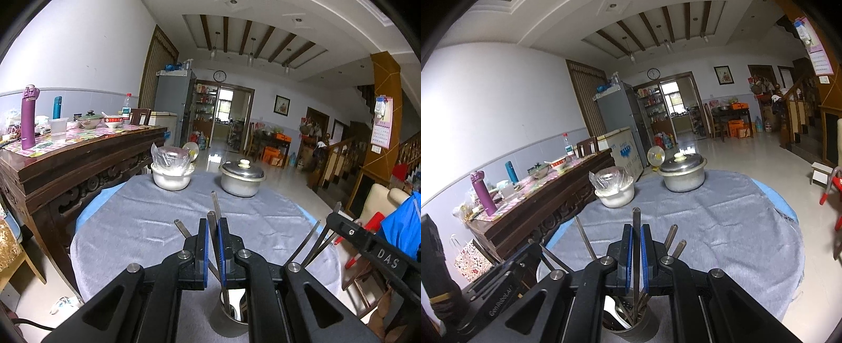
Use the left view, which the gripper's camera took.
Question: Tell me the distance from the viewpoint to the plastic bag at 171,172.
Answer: 59.2 cm.

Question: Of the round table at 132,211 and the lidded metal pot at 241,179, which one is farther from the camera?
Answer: The lidded metal pot.

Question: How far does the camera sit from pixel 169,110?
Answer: 282.0 cm.

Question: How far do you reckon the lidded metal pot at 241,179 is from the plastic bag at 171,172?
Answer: 27.4 cm.

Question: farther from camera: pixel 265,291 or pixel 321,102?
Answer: Pixel 321,102.

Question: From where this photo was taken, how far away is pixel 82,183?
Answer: 40.1 cm.

